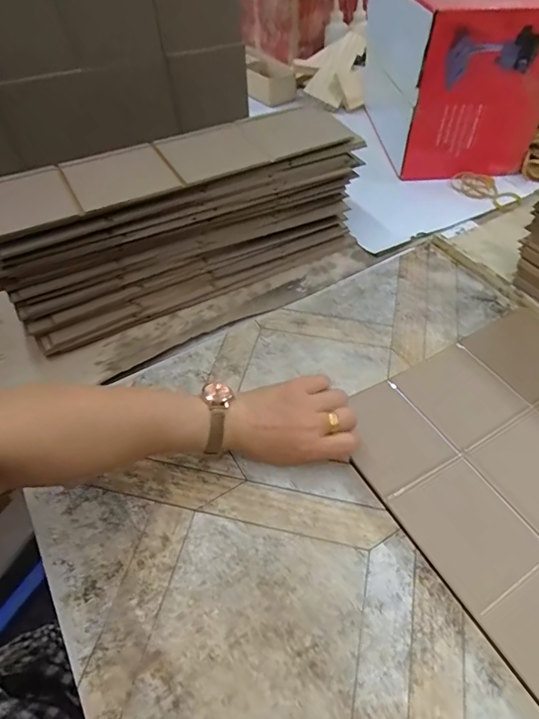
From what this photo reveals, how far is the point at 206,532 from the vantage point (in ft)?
1.341

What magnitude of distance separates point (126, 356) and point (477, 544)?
0.424 m

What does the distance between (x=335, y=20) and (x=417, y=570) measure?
1.239 meters

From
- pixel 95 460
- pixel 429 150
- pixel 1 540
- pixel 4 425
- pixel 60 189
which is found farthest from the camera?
pixel 429 150

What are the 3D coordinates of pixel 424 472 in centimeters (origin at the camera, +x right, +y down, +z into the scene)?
(14.8, 10.8, 42.6)

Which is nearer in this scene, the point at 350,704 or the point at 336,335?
the point at 350,704

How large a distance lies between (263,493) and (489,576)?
20.5 centimetres

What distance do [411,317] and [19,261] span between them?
17.71 inches

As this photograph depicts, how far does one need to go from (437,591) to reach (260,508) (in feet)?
0.544

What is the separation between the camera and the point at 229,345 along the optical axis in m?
0.556

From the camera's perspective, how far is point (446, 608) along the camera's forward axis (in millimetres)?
362

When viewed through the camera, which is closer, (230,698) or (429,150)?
(230,698)

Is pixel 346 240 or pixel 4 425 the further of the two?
pixel 346 240

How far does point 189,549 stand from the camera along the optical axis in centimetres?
40.0

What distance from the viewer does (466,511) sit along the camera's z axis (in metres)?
0.407

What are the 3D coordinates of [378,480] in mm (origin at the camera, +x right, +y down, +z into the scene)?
(102, 113, 420)

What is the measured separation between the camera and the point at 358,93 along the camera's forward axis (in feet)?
3.283

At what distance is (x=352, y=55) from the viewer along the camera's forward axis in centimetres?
103.2

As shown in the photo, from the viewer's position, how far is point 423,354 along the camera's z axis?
53.2 cm

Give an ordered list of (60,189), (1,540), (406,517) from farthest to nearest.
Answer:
(1,540), (60,189), (406,517)

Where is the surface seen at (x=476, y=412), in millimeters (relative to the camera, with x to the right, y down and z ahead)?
(221, 56, 474)

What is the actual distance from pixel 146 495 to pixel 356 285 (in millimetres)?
384

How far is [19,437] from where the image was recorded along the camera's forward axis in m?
0.323
